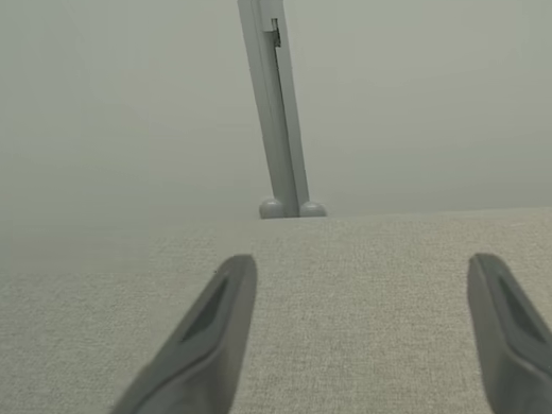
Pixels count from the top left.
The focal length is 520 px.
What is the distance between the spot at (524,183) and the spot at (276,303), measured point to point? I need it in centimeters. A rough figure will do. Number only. 52
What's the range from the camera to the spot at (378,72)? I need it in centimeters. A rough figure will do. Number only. 69
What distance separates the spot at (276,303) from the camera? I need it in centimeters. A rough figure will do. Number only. 35
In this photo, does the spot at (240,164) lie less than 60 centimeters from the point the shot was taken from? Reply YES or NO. NO
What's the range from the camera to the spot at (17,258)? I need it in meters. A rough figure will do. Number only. 0.49
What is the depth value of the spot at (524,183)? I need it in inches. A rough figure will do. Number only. 28
